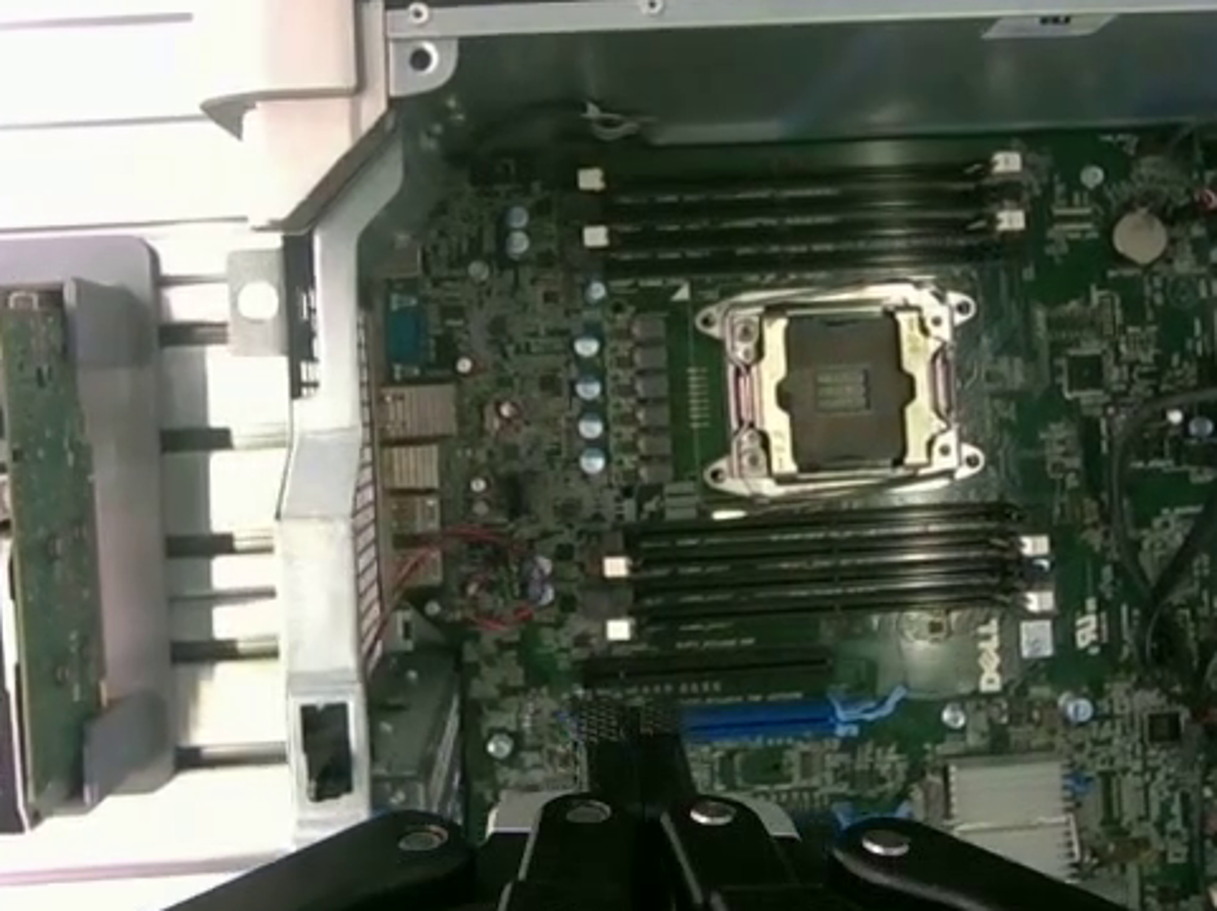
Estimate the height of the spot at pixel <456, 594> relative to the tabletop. Its height is 1.6 cm.
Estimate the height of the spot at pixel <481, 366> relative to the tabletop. It's 1.6 cm up.
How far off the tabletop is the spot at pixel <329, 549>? It's 16.6 cm up.
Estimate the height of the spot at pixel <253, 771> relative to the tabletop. Its height is 0.0 cm.
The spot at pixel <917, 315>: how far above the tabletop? It's 1.6 cm up.
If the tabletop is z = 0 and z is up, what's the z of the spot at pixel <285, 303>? Its height is 15.0 cm.
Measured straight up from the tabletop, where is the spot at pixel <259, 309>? Its height is 14.9 cm.
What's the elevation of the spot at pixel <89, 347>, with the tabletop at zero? It's 3.4 cm up.
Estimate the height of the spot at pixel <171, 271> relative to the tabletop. It's 0.0 cm up.
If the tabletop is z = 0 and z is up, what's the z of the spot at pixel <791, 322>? It's 1.6 cm up.
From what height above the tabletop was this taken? The camera is at 37.5 cm.
